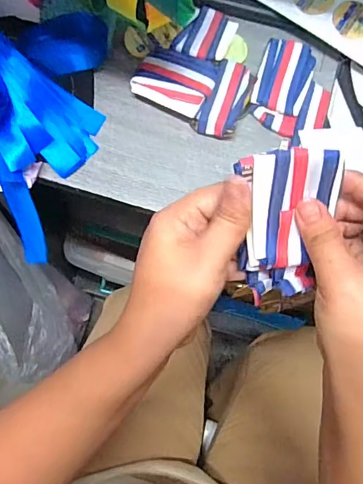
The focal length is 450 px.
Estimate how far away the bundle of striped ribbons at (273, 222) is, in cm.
28.0
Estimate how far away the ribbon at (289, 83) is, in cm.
44.5
